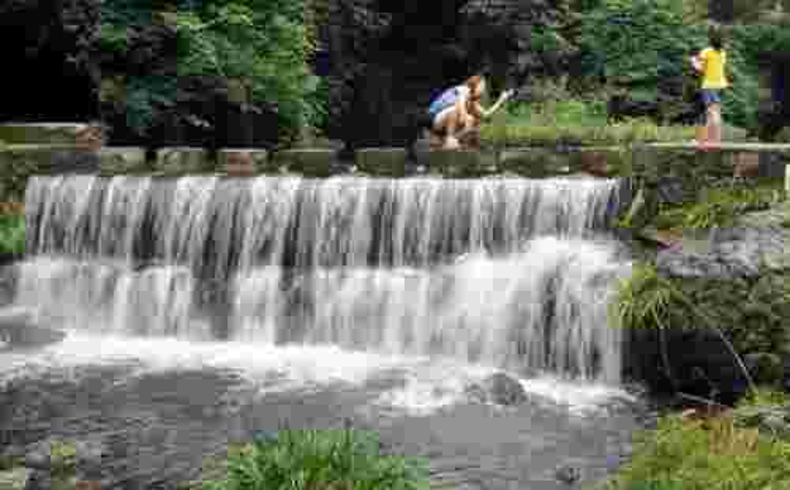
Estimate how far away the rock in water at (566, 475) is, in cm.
616.0
